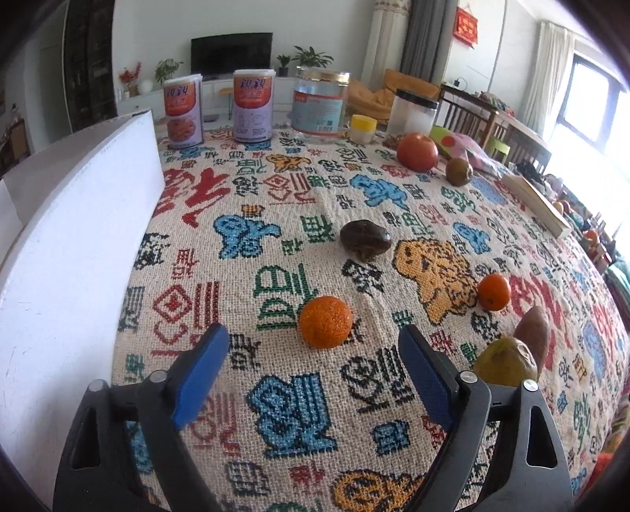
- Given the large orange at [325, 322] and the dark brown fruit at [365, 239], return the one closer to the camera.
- The large orange is nearer the lens.
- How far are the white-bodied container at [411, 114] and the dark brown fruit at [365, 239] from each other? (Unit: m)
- Estimated: 0.327 m.
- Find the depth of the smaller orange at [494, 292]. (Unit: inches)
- About 6.5 in from the camera.
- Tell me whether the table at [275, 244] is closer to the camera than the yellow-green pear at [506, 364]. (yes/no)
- no
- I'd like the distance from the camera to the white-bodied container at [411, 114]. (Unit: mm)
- Around 352 mm.
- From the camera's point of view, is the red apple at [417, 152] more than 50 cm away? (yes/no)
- no
